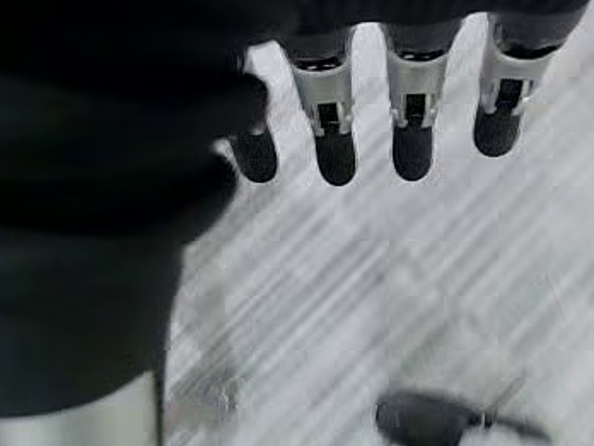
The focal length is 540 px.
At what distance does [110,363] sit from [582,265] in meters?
0.60

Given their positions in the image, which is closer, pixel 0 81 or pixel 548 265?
pixel 0 81

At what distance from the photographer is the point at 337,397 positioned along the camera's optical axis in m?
0.58

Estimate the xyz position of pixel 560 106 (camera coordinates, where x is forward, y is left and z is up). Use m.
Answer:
(0.602, -0.308, 0.136)

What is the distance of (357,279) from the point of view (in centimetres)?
60.2

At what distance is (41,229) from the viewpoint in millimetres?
67

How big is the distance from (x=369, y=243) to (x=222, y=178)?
53.6 centimetres

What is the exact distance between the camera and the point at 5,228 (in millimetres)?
66

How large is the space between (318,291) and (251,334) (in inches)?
3.46

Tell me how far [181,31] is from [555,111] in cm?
63.3

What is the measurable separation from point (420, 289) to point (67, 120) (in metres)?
0.56

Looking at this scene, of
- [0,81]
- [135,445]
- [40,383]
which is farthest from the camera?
[135,445]

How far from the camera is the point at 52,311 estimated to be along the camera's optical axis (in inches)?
3.00

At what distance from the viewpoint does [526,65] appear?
0.12 m

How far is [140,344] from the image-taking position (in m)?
0.09

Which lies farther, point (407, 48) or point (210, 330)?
point (210, 330)

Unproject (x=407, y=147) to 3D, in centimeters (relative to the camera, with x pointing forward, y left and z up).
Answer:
(21.2, -4.4, 3.0)

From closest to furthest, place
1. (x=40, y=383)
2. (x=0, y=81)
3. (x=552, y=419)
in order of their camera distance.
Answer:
(x=0, y=81) → (x=40, y=383) → (x=552, y=419)

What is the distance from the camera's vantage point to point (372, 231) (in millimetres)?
608

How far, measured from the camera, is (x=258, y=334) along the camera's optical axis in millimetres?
607

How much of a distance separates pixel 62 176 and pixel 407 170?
208 millimetres

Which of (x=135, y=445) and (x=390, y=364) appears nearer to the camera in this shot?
(x=135, y=445)

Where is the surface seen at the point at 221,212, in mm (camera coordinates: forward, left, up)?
(81, 11, 1)
